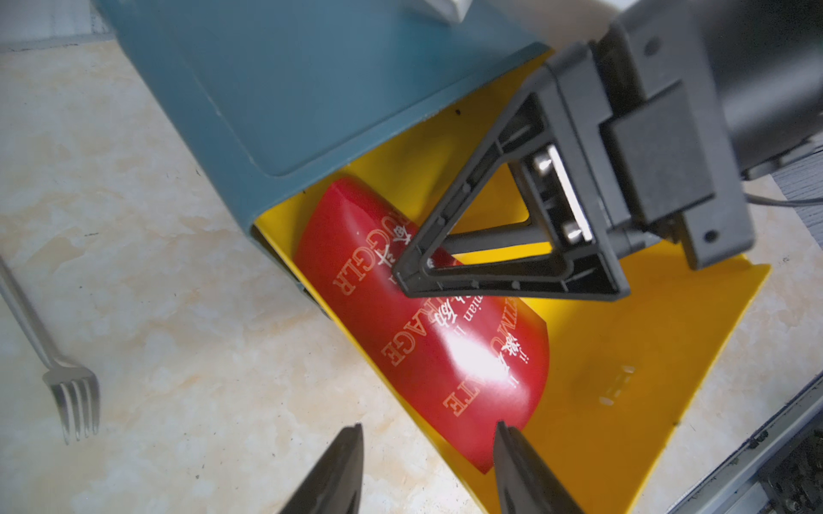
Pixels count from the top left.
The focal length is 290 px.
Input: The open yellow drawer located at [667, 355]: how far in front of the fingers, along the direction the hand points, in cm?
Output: approx. 5.1 cm
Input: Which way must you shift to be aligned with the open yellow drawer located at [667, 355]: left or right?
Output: right
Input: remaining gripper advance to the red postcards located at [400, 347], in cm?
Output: approx. 4.3 cm
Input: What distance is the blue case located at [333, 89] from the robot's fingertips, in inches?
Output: approx. 4.7 in
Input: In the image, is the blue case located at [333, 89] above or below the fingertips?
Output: above
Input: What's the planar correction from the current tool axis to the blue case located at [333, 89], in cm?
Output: 3.2 cm to the left and 9.6 cm up
